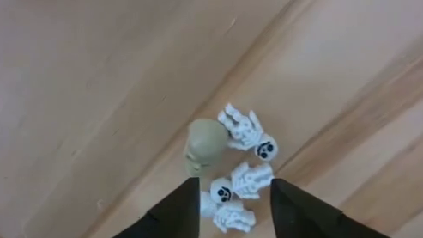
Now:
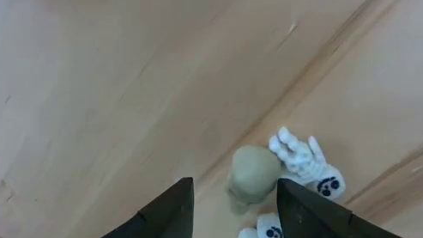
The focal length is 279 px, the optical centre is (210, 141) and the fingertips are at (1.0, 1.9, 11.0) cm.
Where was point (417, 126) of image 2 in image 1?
[330, 101]
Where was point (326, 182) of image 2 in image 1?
[263, 146]
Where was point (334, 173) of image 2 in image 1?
[269, 139]
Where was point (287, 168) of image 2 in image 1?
[233, 136]
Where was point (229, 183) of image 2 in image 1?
[186, 150]
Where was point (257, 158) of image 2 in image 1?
[209, 129]
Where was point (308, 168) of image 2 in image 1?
[249, 135]
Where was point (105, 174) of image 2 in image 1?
[75, 150]
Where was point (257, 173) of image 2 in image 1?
[209, 141]
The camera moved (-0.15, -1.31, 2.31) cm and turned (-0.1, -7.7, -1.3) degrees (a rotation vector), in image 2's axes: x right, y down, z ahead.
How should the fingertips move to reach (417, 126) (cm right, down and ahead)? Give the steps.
In image 1: (330, 101)
Lens distortion: small
Corrected for the turn = (330, 101) rotated by (0.1, 7.7, 1.3) degrees = (378, 101)
Shift in x = 378 - 417 = -39 px
Pixels from centre = 378 - 210 = 168 px
Depth = (focal length * move right - pixels from centre * move ahead) / shift = (279 * (-0.15) - 168 * 2.31) / (-39) = (-41.85 - 388.08) / (-39) = -429.93 / (-39) = 11.0 cm
Right of the camera = (x - centre x) * depth / focal length = (417 - 210) * 11.0 / 279 = 8.2 cm
Down from the camera = (y - centre y) * depth / focal length = (126 - 141) * 11.0 / 279 = -0.6 cm
From the fingertips = (right, down, depth) - fingertips = (8.2, -0.6, 11.0) - (1.0, 1.9, 11.0) = (7.2, -2.5, 0.0) cm
Between the fingers? no
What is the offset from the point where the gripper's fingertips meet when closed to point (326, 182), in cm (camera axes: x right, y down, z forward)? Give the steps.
In image 1: (263, 146)
Lens distortion: small
Corrected for the turn = (263, 146) rotated by (0.1, 7.7, 1.3) degrees = (303, 147)
Shift in y = 147 - 182 = -35 px
Pixels from centre = 147 - 141 = 6 px
Depth = (focal length * move down - pixels from centre * move ahead) / shift = (279 * (-1.31) - 6 * 2.31) / (-35) = (-365.49 - 13.86) / (-35) = -379.35 / (-35) = 10.8 cm
Right of the camera = (x - centre x) * depth / focal length = (326 - 210) * 10.8 / 279 = 4.5 cm
Down from the camera = (y - centre y) * depth / focal length = (182 - 141) * 10.8 / 279 = 1.6 cm
From the fingertips = (right, down, depth) - fingertips = (4.5, 1.6, 10.8) - (1.0, 1.9, 11.0) = (3.5, -0.3, -0.2) cm
Between the fingers? maybe
